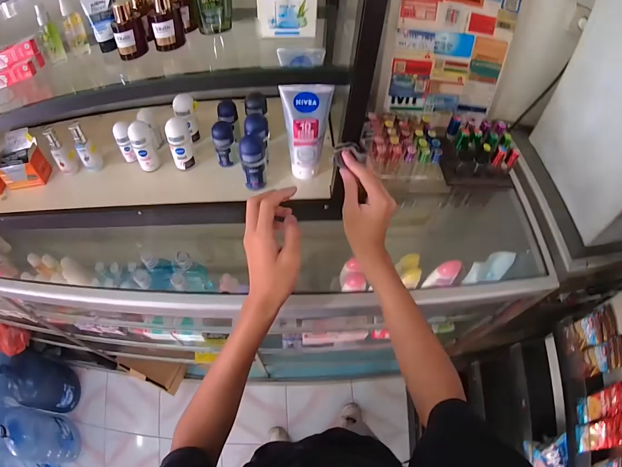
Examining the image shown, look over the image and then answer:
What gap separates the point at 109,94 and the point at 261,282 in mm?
428

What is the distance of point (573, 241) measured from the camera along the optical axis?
0.584 metres

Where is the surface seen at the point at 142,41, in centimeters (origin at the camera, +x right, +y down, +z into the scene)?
(-23.4, -26.5, 37.5)

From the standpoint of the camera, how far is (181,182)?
0.570m

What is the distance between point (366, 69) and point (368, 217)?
32.6 centimetres

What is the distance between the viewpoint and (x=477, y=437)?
767mm

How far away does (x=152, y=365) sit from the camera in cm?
112.6

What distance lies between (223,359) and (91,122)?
0.641 m

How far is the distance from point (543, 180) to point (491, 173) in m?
0.175

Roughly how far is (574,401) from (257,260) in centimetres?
74.0

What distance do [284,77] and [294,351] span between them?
2.941 feet

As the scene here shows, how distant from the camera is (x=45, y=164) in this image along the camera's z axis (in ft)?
1.707

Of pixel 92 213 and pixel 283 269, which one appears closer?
pixel 283 269

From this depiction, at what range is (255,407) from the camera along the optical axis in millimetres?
1284

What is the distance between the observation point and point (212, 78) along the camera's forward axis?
488mm

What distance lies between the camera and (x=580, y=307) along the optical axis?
42.53 inches

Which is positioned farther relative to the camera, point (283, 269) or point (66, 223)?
point (66, 223)

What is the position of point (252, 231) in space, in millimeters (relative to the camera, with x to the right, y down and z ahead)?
(-68, -3, 395)

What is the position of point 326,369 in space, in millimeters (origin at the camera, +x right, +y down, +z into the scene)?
(64, 536, 1262)

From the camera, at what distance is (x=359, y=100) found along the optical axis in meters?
0.643
